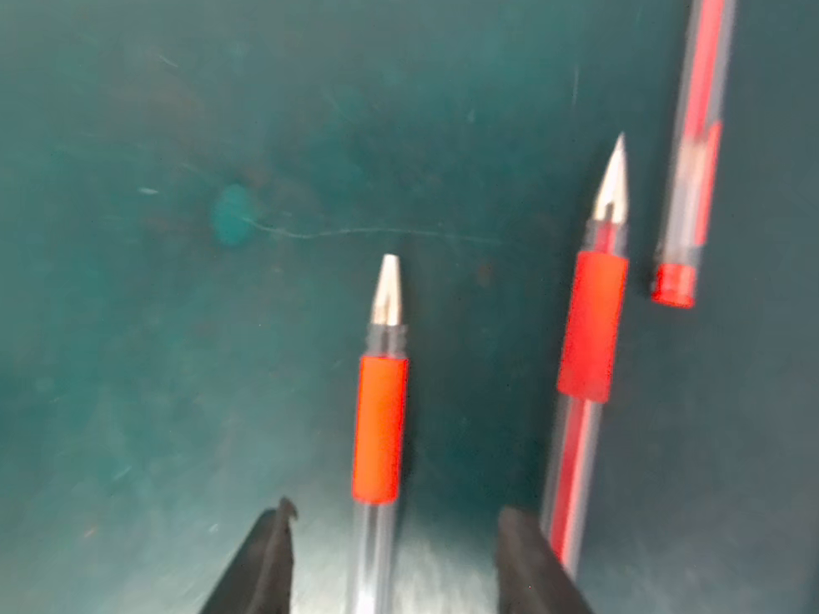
Lining my fingers up with the bare pen @ (x=381, y=421) takes a sideways move of 1 millimetre left.
The axial distance from the jaws to the bare pen @ (x=381, y=421) is 34 millimetres.
